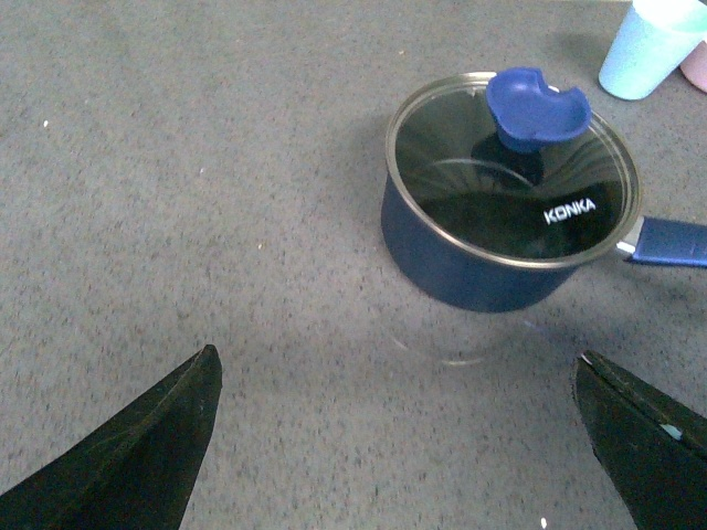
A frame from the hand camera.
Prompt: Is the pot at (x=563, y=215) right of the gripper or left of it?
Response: right

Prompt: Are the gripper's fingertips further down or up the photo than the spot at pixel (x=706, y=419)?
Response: up

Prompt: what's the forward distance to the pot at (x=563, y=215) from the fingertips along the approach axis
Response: 7.6 in

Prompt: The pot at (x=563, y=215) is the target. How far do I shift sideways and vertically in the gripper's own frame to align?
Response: 5.2 in right and 1.7 in down

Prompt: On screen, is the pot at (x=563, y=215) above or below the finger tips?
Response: above

